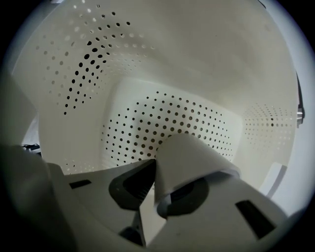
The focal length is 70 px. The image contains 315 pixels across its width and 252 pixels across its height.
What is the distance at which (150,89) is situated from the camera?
0.464 ft

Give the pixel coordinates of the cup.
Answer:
[189,158]
